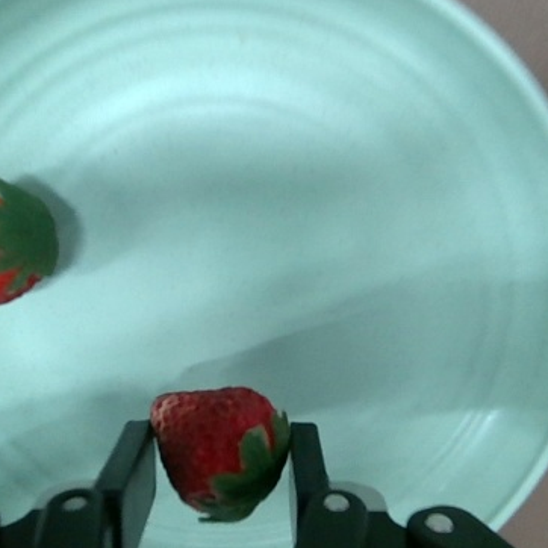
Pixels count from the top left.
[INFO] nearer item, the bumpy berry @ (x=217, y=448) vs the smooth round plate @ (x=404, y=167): the bumpy berry
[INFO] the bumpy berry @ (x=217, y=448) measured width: 32 mm
